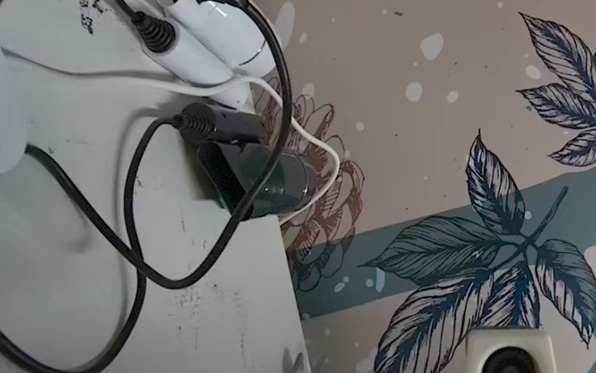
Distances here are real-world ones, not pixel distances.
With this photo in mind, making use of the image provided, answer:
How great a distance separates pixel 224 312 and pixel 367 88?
34.4 centimetres

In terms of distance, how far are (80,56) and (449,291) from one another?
0.47 meters

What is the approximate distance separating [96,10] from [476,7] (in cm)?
44.7

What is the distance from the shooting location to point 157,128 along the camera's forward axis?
45.2cm

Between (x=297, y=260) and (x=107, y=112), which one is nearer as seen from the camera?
(x=107, y=112)

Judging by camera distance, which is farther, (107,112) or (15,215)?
(107,112)

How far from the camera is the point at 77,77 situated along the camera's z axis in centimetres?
37.6

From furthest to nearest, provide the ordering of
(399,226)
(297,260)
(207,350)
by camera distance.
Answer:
1. (297,260)
2. (399,226)
3. (207,350)

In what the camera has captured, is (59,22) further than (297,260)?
No

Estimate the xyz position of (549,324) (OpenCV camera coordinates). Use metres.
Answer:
(0.314, 0.163, 0.598)

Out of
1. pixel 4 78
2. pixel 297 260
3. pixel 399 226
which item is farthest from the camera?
pixel 297 260

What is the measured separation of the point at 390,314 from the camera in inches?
26.64

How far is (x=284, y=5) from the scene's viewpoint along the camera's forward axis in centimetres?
74.6

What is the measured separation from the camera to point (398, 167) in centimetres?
67.5

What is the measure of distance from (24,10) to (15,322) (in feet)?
0.54

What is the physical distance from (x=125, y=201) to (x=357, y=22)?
435 millimetres

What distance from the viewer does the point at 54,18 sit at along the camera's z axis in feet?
1.21

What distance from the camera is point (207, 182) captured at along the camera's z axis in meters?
0.51

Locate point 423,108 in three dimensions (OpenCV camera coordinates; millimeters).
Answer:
(166, -96, 665)

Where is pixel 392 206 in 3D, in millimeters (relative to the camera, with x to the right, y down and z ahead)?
(127, 24, 677)

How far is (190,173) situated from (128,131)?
7.9cm

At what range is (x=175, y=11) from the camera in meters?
0.45

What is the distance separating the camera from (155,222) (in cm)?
41.8
